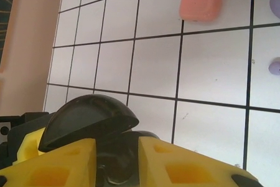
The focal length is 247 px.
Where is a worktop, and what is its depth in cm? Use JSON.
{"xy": [211, 63], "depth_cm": 33.7}
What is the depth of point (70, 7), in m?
0.652
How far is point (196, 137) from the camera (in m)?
0.332
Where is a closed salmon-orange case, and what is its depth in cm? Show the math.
Position in the image: (201, 4)
Edges: (180, 4), (222, 7)
Size in pixels = √((222 − 180)² + (7 − 4)²) = 42 px
True size ≈ 6.0 cm
Depth = focal length × true size ÷ size in pixels = 247 × 6.0 ÷ 42 = 35.3 cm
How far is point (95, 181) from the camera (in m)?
0.099
